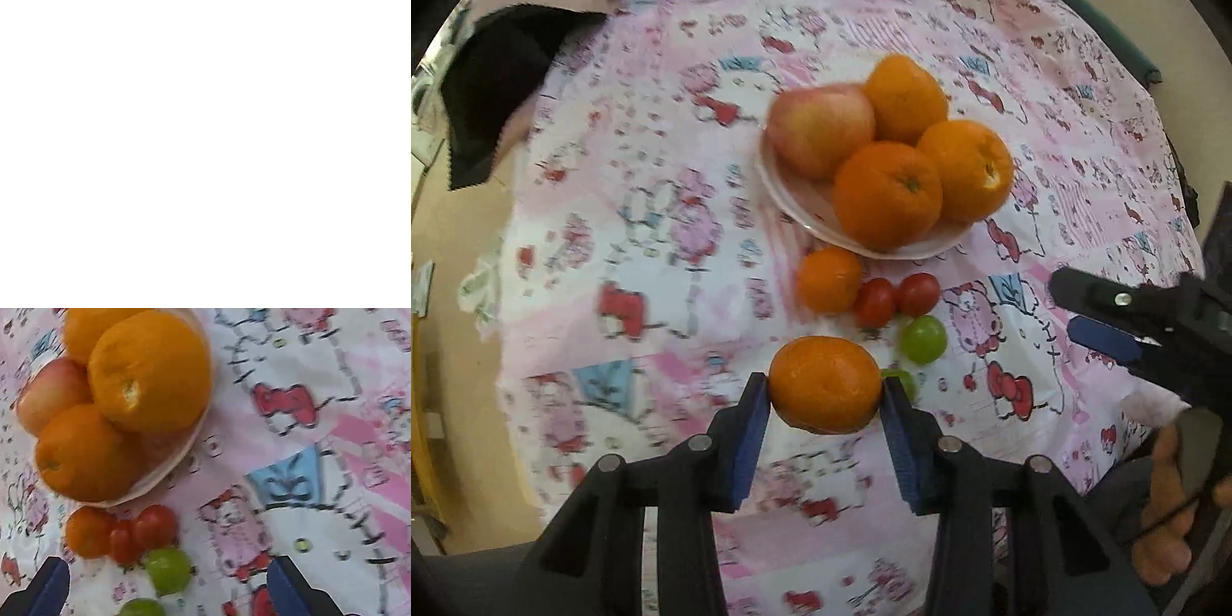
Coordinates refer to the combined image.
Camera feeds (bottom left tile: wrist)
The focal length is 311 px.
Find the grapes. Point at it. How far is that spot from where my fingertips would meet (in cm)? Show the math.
Where the fingertips would meet: pixel (169, 565), depth ≈ 12.9 cm
Grapes: pixel (168, 570), depth ≈ 20.7 cm
Forward = object depth - fingertip depth = 20.7 - 12.9 = 7.8 cm
Right of the fingertips ≈ 0.0 cm
Down from the fingertips ≈ 2.6 cm
Straight-line distance = √(forward² + right² + down²) = √(7.8² + 0.0² + 2.6²) = 8.2 cm
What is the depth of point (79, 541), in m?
0.242
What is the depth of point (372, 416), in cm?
15.4
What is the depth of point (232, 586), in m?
0.197
